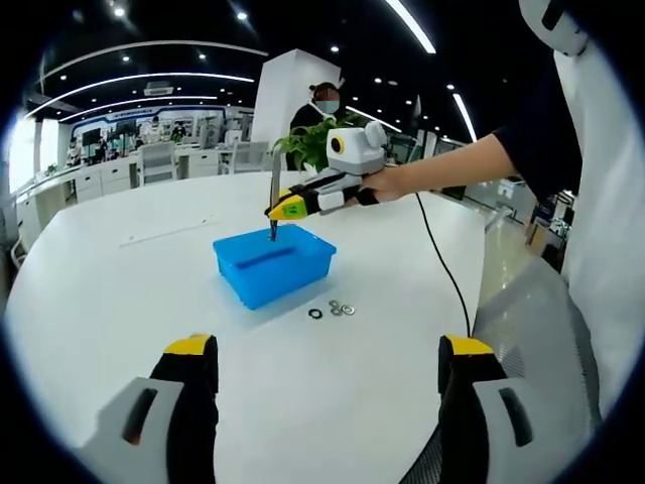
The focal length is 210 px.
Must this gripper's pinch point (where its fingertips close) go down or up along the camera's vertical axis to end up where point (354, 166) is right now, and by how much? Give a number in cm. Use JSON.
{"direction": "up", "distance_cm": 16.0}

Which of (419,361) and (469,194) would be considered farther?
(469,194)

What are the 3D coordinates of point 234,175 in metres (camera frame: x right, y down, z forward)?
(-0.486, -0.349, 1.006)

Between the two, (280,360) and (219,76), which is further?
(219,76)

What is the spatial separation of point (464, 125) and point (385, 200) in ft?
19.12

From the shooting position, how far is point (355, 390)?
0.18 m

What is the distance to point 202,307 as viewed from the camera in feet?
0.79

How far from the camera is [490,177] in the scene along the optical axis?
0.25m

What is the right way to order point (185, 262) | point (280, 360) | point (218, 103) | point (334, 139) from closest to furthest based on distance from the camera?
point (280, 360) < point (334, 139) < point (185, 262) < point (218, 103)

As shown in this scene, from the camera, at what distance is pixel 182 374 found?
60 mm

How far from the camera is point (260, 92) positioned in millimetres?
3086

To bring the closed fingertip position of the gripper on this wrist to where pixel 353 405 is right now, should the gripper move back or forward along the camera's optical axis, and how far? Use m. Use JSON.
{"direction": "forward", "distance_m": 0.047}

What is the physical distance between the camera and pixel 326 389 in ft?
0.58

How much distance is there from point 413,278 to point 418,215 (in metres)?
0.55

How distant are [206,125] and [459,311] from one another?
365.4cm

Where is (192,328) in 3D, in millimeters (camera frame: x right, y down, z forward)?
(-163, 105, 207)

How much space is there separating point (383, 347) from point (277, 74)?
3979mm

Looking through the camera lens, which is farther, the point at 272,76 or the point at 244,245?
the point at 272,76

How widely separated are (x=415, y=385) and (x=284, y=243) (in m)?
0.33

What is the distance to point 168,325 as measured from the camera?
7.75 inches

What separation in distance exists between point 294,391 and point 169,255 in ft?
1.07

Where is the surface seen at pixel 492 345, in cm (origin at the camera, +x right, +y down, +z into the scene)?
(26.8, 16.7, 23.6)

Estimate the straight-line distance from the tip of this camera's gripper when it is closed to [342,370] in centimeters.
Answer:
11.9

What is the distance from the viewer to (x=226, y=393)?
0.490ft

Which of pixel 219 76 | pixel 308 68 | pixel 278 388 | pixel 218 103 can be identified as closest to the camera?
pixel 278 388

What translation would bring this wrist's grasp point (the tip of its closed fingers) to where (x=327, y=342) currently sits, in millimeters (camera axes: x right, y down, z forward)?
(-3, 61, 121)

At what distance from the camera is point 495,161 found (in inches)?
9.20
